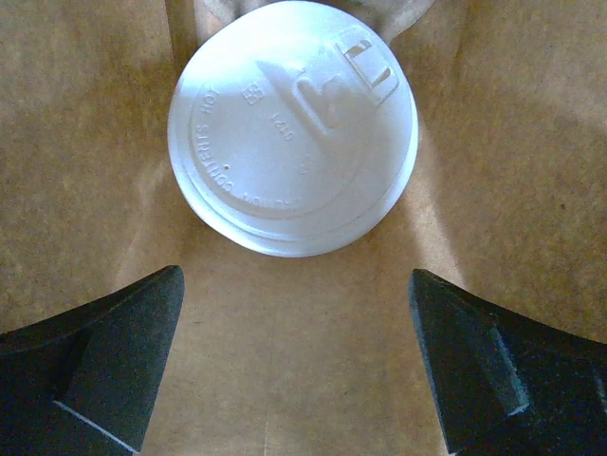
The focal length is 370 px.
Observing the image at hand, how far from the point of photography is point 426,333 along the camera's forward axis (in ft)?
0.420

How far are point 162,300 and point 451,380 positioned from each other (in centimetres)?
9.5

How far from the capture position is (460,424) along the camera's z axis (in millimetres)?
101

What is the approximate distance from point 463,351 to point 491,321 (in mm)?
15

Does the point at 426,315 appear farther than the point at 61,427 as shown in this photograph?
Yes

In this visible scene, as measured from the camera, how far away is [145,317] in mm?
113

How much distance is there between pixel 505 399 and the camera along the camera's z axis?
79 mm

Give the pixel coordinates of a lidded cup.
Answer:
(292,128)

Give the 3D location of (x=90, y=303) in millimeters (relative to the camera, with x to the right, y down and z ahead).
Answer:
(-57, 21, 101)

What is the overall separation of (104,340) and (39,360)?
0.073 ft

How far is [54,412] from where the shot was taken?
7.1cm

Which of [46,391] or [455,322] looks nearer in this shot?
[46,391]

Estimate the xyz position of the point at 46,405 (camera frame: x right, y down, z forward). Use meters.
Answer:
(-0.048, 0.033, 0.069)

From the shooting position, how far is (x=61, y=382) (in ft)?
0.240

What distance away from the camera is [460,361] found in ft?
0.332

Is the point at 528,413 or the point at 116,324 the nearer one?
the point at 528,413

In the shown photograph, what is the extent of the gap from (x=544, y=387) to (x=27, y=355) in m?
0.092

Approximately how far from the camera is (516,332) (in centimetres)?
8.2
